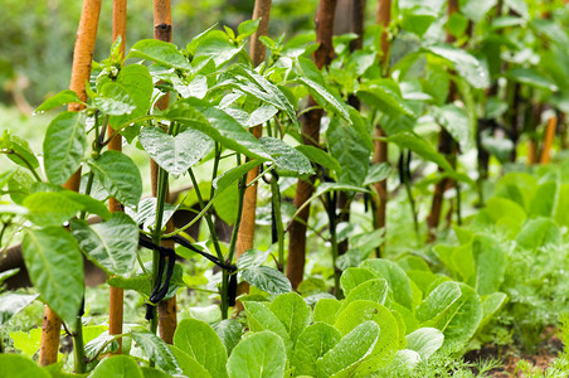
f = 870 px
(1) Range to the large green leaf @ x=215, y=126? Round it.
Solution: 87 centimeters
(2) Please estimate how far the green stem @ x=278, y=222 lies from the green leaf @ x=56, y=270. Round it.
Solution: 46 centimeters
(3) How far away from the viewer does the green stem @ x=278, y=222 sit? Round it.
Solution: 122 centimeters
